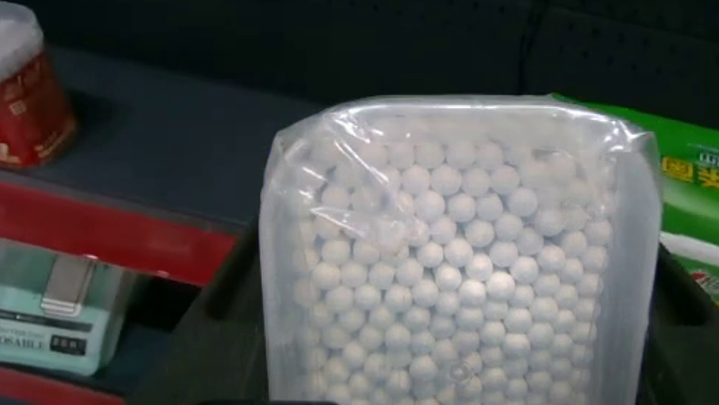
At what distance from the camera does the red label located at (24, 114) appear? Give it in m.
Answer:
0.291 m
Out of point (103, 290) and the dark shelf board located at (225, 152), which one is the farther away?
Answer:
point (103, 290)
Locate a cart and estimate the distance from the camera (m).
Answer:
I can't answer that: there isn't a cart in the photo.
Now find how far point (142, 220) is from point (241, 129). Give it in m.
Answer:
0.096 m
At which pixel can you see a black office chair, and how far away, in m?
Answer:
The camera can't see the black office chair from here.
